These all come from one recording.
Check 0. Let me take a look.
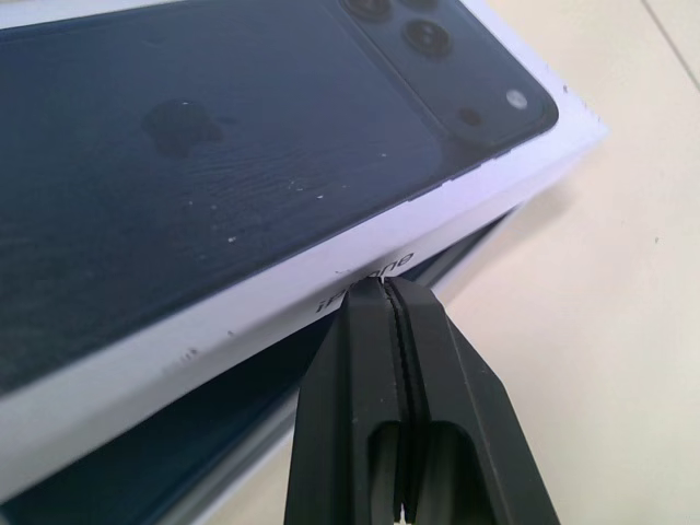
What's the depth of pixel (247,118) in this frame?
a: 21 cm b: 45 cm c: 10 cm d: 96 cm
c
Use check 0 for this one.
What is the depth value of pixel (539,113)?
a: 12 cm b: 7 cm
a
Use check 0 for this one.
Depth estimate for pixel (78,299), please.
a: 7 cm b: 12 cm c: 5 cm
a
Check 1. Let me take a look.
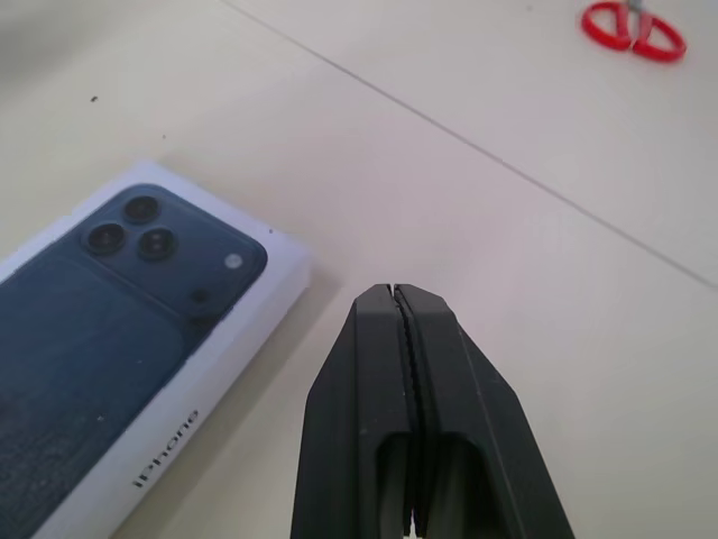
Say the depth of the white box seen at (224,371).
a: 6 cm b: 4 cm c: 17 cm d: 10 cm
c
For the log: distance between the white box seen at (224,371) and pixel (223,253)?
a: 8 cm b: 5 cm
b
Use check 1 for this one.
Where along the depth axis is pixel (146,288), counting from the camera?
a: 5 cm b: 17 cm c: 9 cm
b
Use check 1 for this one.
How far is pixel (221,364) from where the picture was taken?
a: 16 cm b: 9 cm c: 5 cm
a
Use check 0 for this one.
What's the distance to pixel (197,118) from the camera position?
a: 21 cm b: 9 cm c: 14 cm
b
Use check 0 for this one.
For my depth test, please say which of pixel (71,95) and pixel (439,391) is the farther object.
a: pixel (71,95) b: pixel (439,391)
a
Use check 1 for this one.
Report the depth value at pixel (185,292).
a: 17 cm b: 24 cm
a
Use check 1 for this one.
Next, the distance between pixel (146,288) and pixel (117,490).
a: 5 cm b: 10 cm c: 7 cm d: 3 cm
c
